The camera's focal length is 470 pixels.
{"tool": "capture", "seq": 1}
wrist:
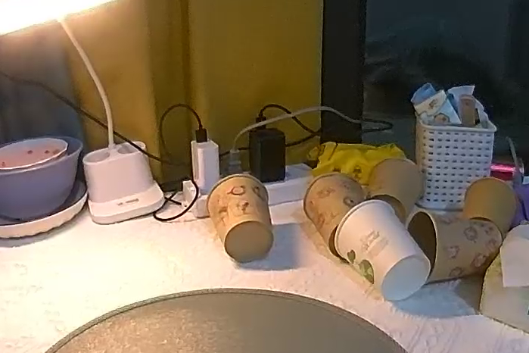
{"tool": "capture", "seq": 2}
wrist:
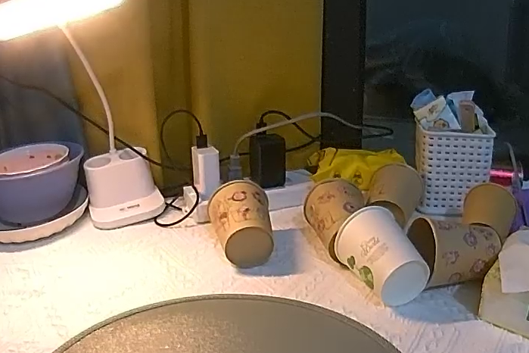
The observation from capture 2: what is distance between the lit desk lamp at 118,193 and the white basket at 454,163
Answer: 45.4cm
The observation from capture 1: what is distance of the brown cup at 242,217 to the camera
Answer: 47.7cm
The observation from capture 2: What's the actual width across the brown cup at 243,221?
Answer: 6.1cm
